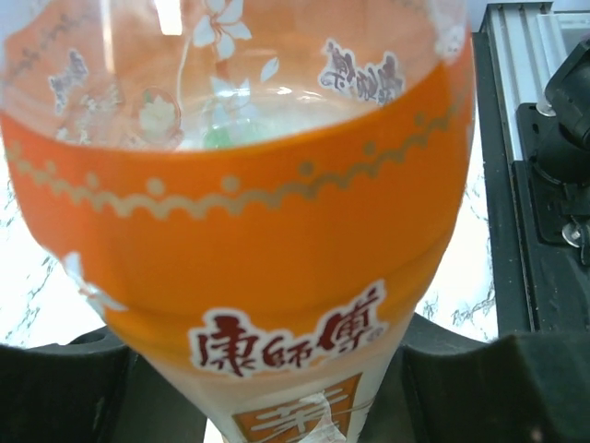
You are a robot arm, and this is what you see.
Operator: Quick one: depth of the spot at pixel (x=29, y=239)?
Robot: Its depth is about 17.7 in.
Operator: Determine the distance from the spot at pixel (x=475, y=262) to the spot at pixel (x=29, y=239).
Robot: The distance is about 20.8 in.
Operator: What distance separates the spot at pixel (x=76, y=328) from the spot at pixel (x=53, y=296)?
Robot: 2.1 in or so.
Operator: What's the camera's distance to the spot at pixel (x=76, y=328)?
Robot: I'd say 15.1 in.
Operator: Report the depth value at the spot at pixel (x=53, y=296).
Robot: Its depth is about 16.0 in.
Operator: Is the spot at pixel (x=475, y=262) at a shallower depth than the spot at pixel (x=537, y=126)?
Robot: Yes
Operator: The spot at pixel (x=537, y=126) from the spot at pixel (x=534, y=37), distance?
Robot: I'd say 7.1 in.
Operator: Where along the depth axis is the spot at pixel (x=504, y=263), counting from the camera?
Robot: 14.9 in.
